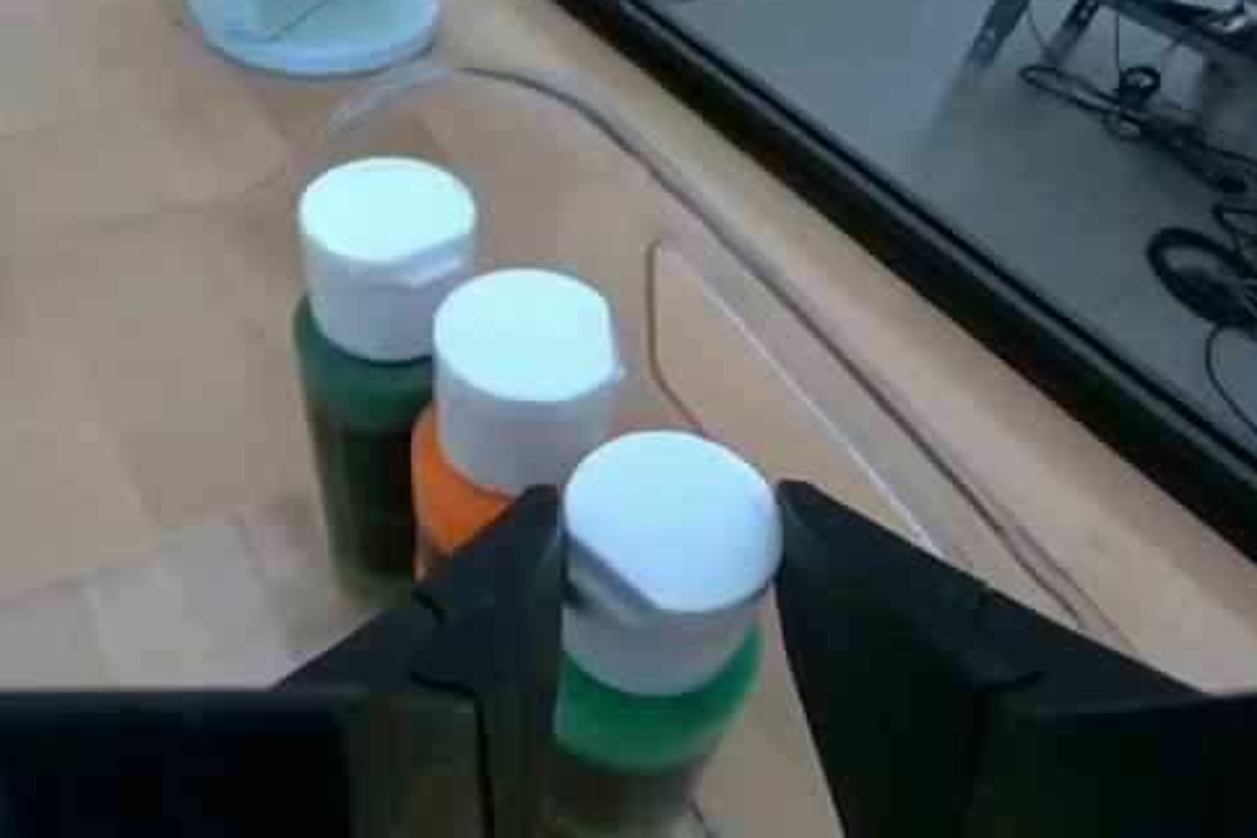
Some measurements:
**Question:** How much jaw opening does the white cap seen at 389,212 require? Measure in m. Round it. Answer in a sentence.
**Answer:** I'd put it at 0.02 m.

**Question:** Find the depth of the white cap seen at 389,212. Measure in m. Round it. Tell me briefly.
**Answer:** Roughly 0.12 m.

